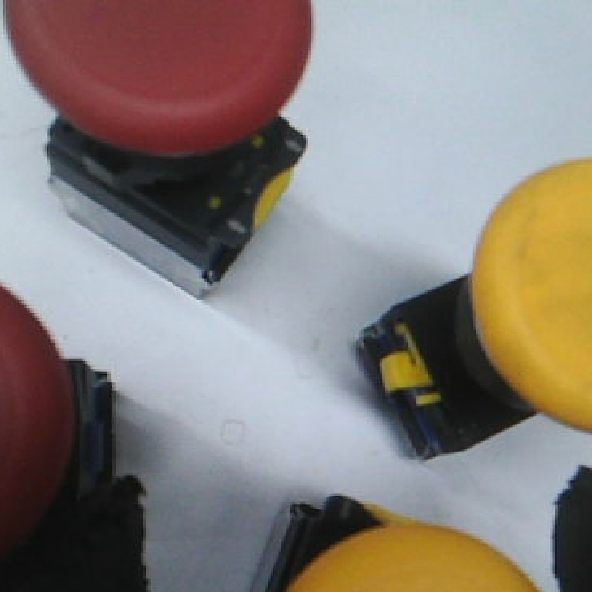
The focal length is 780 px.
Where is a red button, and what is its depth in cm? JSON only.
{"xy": [153, 76], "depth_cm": 9.8}
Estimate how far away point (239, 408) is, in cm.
16.6
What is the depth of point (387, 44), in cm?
18.9
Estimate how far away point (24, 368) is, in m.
0.087
